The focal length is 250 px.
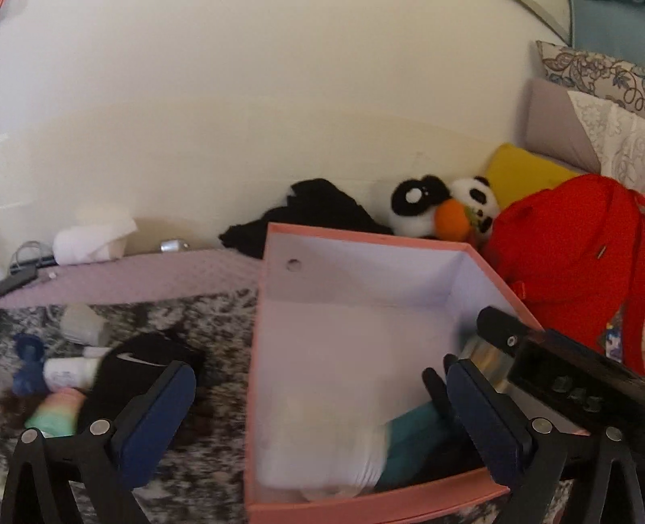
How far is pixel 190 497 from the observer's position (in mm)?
179

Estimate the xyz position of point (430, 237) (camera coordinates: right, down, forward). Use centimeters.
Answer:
(24.0, -7.5, 59.6)

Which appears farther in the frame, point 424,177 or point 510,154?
point 510,154

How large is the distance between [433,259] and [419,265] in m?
0.023

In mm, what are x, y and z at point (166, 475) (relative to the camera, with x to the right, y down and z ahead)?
(-143, 188, 191)

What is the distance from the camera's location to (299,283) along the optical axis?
395 millimetres

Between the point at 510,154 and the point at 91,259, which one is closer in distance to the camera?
the point at 91,259

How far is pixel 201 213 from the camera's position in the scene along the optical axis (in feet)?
1.892

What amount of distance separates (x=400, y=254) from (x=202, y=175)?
1.385ft

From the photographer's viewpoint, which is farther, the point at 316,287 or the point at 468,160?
the point at 468,160

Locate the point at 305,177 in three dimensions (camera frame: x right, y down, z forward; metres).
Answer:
(-0.033, -0.205, 0.608)

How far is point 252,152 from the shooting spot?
54.6 centimetres

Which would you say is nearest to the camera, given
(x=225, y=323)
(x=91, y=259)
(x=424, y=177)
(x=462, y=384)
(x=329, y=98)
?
(x=462, y=384)

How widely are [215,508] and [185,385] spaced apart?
7.25 inches

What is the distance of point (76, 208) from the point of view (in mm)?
463

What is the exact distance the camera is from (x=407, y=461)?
0.682ft

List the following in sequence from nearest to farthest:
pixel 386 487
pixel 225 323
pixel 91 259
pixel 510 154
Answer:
1. pixel 386 487
2. pixel 225 323
3. pixel 91 259
4. pixel 510 154

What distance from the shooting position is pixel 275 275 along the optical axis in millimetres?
385

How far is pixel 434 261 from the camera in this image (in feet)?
1.290

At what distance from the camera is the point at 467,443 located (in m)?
0.207

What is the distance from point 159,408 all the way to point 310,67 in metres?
0.611

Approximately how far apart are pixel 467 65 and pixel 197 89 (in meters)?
0.652

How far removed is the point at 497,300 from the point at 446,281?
0.342 feet
